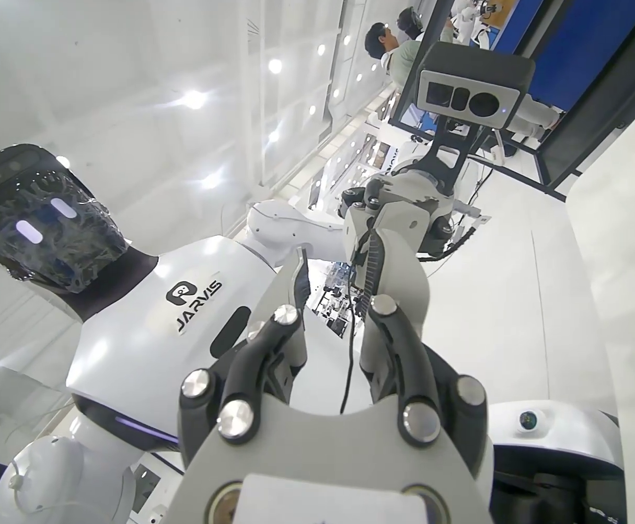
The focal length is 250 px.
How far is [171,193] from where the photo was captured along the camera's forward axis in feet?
11.262

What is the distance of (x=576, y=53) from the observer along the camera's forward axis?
3.076ft

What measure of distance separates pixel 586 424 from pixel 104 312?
983 mm

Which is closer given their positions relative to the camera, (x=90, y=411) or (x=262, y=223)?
(x=90, y=411)

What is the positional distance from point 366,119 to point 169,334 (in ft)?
23.282

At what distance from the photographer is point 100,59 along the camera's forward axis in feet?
6.659

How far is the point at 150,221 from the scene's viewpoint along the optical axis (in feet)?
11.179

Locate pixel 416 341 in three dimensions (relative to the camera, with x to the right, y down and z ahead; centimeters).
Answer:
(3.1, 2.4, 7.6)

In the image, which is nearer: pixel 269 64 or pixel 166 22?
pixel 166 22

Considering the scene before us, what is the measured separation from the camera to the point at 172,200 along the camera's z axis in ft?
11.502

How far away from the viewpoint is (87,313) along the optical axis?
365 millimetres

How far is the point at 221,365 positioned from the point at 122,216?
386.8 cm

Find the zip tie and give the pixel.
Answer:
(351, 351)

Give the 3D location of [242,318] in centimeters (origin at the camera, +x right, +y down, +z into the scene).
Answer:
(-9.7, 7.5, 34.0)

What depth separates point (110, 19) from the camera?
1.896 meters

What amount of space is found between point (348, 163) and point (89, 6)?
18.289ft

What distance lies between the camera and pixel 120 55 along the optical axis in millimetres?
2133

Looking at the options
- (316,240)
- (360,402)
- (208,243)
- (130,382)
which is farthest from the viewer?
(316,240)
